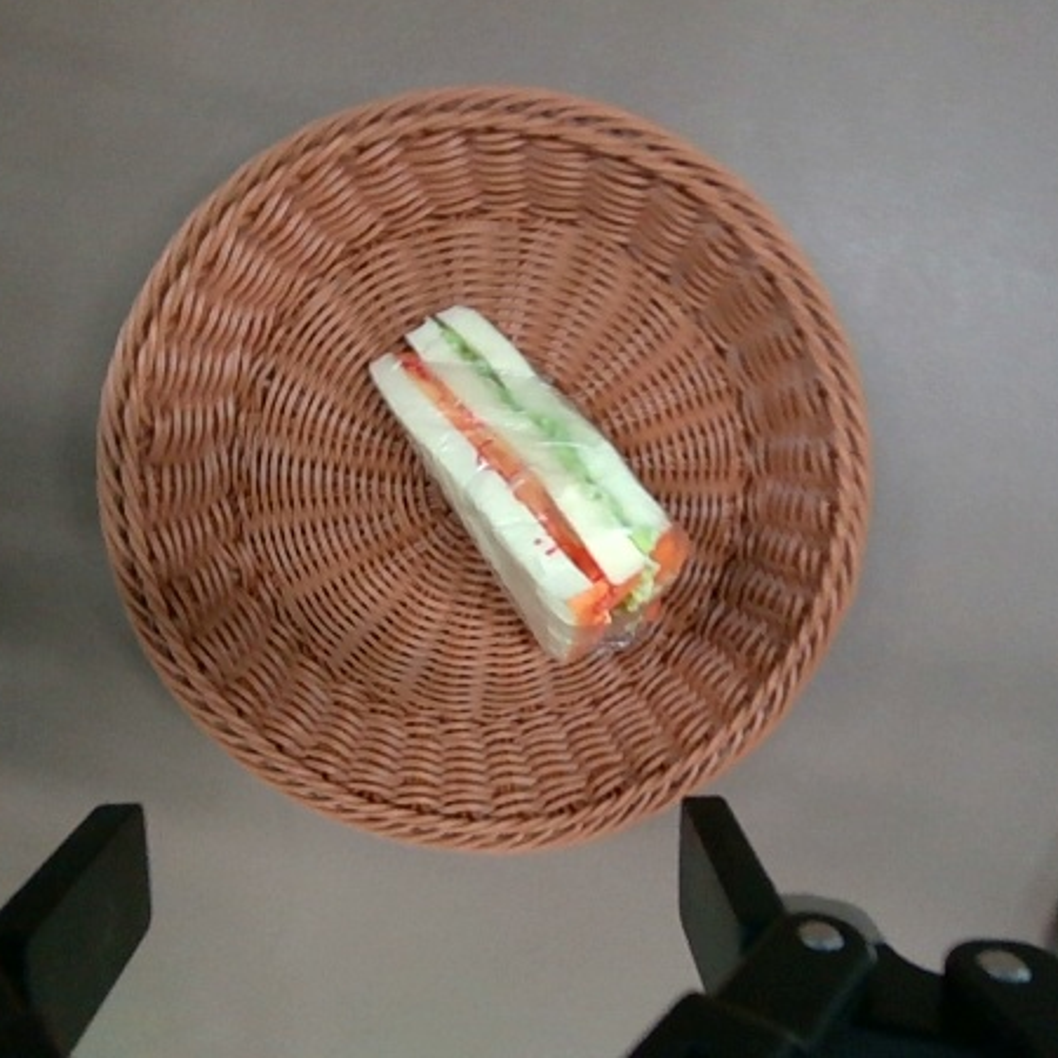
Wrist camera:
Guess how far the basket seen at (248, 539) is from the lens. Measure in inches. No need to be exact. Maybe 15 inches.
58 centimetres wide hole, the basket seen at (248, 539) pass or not yes
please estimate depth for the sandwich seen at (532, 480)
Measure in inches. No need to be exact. It's 12 inches away.
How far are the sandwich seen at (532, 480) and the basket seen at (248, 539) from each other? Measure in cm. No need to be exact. Roughly 15 centimetres.
